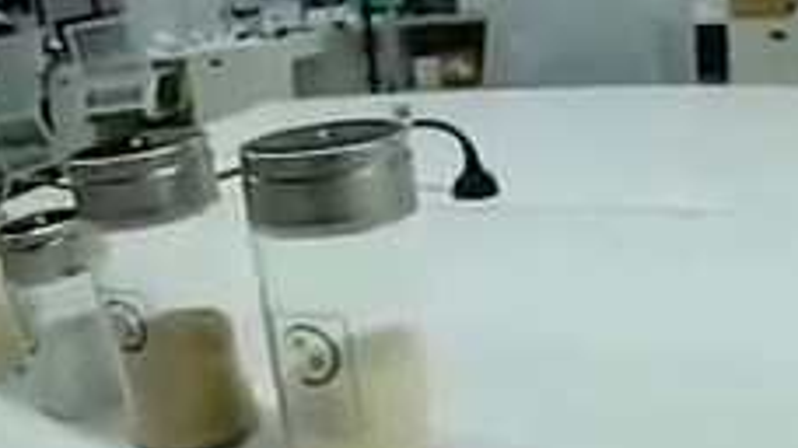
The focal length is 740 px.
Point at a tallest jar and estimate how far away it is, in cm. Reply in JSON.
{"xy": [327, 187], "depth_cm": 21.2}
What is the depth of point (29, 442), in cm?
30.2
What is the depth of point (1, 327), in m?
0.351
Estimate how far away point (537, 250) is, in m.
0.450
